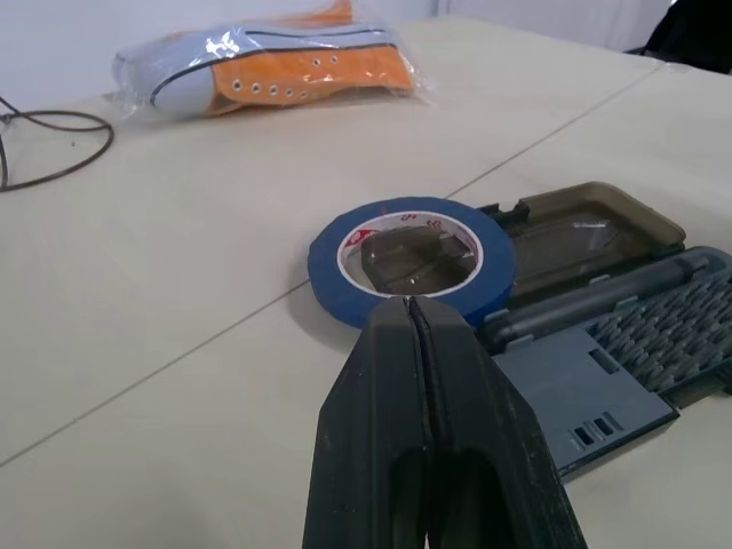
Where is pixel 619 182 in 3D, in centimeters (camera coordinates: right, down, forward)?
(20.3, -7.6, 35.9)

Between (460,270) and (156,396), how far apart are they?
0.167m

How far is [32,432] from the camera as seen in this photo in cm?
19.3

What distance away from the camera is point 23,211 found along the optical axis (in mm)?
319

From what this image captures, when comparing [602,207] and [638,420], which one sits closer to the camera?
[638,420]

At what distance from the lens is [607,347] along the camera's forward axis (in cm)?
21.0

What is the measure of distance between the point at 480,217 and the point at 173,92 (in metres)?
0.287

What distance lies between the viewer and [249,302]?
25.3 centimetres

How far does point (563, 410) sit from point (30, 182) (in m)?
0.397

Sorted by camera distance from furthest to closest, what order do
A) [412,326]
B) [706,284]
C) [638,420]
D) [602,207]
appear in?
[602,207] → [706,284] → [638,420] → [412,326]

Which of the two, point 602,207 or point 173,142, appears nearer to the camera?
point 602,207

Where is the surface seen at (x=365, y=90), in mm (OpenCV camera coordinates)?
(-1, -196, 475)

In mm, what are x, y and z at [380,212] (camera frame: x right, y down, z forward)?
(9, -39, 276)

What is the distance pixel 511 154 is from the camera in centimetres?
39.4

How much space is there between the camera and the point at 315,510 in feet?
0.183

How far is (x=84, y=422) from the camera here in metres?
0.198

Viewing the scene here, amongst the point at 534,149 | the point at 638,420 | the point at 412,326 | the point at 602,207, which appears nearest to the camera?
the point at 412,326

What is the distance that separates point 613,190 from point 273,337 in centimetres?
26.2

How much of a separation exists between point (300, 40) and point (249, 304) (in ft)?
0.961

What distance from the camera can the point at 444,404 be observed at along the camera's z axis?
2.42 inches

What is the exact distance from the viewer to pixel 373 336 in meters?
0.074

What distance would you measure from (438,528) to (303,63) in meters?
0.435

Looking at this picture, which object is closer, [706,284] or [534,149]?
[706,284]
